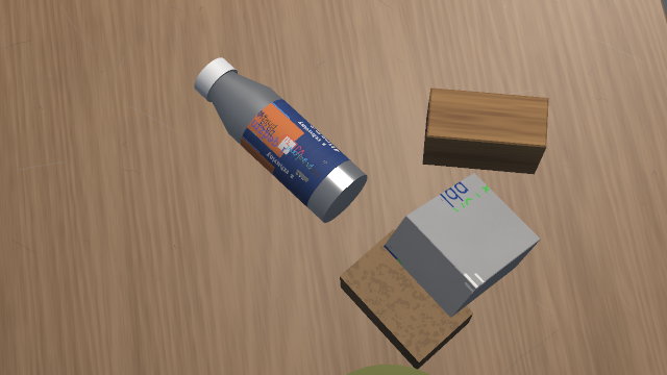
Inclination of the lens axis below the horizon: 72 deg
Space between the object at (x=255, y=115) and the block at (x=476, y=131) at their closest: 4.2 cm
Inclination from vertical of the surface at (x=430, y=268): 33 deg
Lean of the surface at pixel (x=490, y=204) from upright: 57 deg
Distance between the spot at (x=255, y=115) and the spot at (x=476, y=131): 15.0 cm
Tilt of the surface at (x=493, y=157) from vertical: 0 deg
